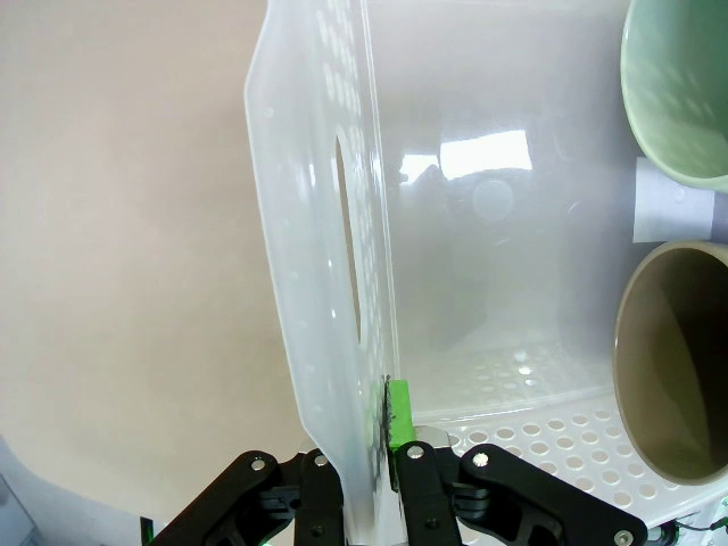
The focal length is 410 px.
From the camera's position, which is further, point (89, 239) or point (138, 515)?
point (138, 515)

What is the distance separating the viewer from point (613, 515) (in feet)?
0.22

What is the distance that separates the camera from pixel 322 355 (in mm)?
81

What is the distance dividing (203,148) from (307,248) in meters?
0.12

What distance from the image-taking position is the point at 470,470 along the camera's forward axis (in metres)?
0.09

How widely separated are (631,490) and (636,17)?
8.36 inches

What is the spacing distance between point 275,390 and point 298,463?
0.11m

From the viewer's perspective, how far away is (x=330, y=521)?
0.08 meters

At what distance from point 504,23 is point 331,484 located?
0.625ft

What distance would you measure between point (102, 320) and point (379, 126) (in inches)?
7.49

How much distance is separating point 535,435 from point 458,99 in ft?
0.55

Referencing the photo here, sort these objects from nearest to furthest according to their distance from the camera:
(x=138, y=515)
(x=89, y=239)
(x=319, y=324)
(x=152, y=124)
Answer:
(x=319, y=324) → (x=152, y=124) → (x=89, y=239) → (x=138, y=515)

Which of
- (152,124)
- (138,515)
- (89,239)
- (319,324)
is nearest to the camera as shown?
(319,324)

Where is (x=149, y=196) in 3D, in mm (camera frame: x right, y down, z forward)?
(-104, -40, 179)

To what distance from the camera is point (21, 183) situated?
0.19 m

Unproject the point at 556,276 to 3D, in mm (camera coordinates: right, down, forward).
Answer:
(99, -1, 195)

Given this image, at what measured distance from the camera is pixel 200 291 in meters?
0.19

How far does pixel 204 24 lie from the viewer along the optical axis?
14.7cm

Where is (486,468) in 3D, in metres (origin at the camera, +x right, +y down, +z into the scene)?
(0.031, 0.047, 0.092)

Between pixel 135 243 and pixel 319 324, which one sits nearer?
pixel 319 324

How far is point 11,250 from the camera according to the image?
20.6cm

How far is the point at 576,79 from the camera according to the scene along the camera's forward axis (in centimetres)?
16.1

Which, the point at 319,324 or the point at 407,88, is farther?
the point at 407,88
